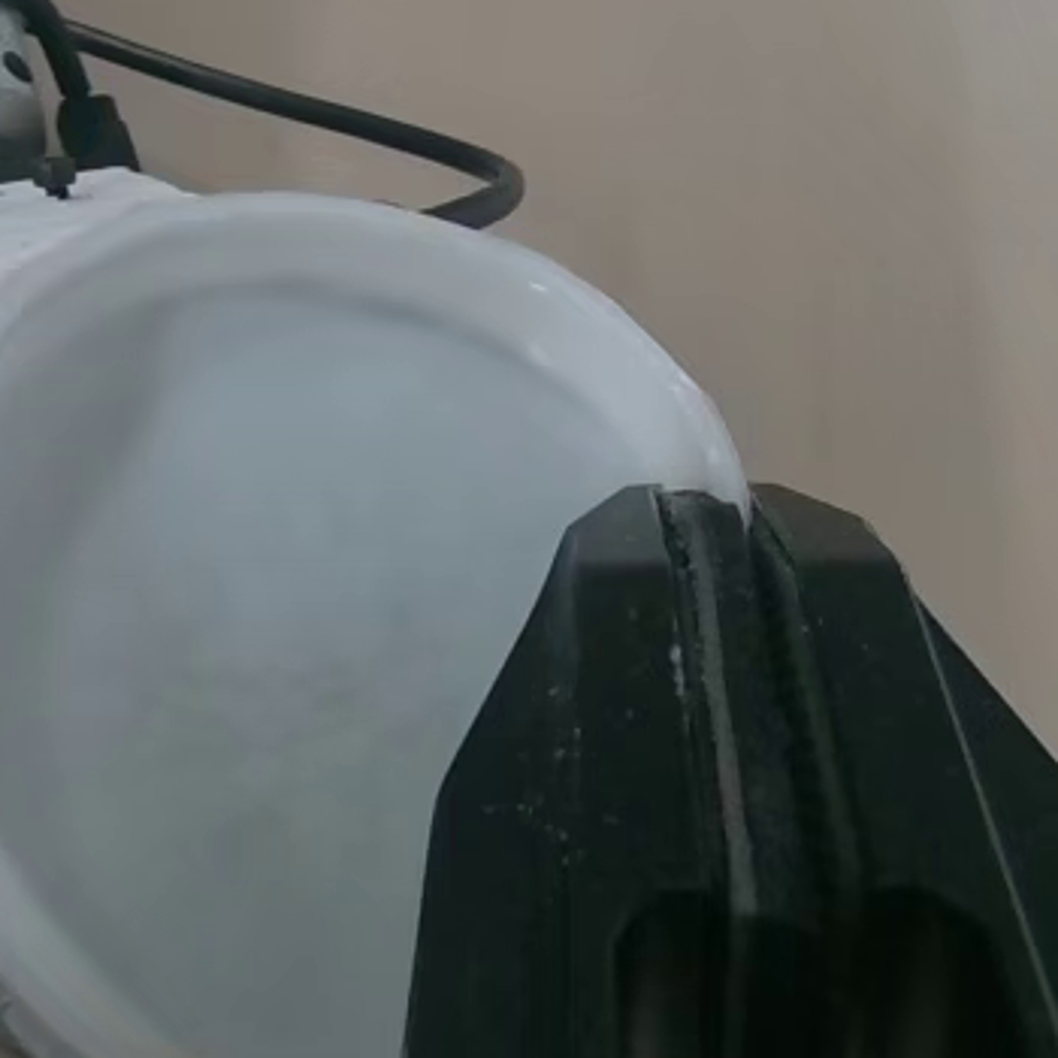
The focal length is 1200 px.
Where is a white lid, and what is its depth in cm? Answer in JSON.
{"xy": [243, 476], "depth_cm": 10.0}
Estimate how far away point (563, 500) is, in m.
0.105
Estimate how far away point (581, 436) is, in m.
0.107
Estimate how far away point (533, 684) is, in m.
0.069
